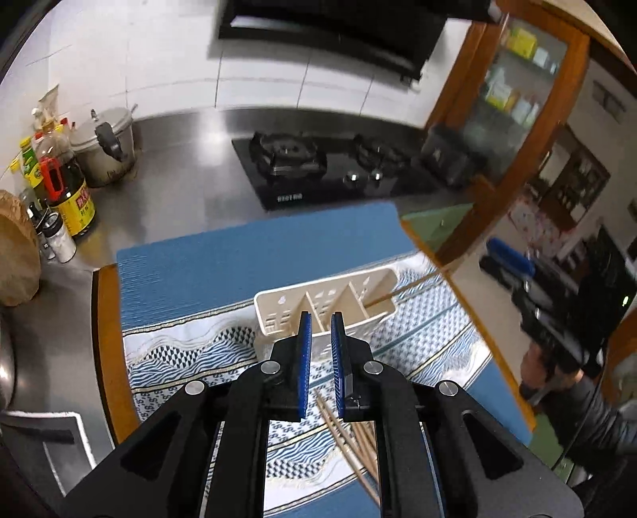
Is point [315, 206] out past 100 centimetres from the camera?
no
